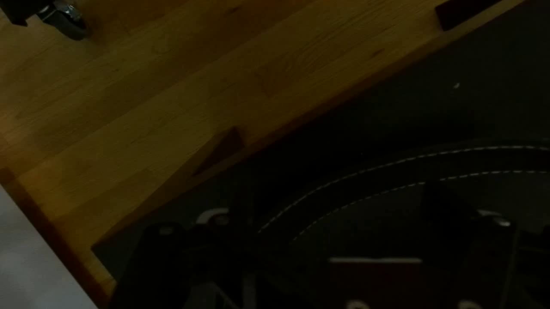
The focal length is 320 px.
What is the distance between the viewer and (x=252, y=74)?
2.081 ft

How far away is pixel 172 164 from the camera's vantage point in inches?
26.51

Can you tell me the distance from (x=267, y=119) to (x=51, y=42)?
0.44 metres

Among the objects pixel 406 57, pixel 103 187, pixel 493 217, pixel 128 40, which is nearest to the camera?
pixel 493 217

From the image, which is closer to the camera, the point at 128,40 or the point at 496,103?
the point at 496,103

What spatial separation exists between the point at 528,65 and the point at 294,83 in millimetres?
483

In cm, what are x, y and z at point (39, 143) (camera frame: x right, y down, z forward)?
(-49.5, -2.5, 65.7)

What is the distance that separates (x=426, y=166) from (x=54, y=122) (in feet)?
2.38

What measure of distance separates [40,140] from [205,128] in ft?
1.12

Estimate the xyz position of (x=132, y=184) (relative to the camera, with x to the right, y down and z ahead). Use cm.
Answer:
(-31.3, 6.3, 68.1)

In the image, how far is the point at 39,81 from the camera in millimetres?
629

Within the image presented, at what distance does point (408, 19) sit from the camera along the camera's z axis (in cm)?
61.3

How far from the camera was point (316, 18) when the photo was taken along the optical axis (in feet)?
2.01

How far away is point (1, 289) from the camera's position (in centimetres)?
53.7

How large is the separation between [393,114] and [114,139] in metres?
0.63

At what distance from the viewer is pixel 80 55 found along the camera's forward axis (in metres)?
0.62

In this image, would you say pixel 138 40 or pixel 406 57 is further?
pixel 138 40

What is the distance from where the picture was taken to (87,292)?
2.290 feet

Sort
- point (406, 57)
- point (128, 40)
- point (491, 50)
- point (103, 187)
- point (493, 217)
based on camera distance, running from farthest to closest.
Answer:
1. point (103, 187)
2. point (128, 40)
3. point (406, 57)
4. point (491, 50)
5. point (493, 217)

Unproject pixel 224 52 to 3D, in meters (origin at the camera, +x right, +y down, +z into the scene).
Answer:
(-0.106, -0.205, 0.624)

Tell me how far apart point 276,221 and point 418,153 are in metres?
0.08

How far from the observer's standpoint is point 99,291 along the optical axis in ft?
2.39
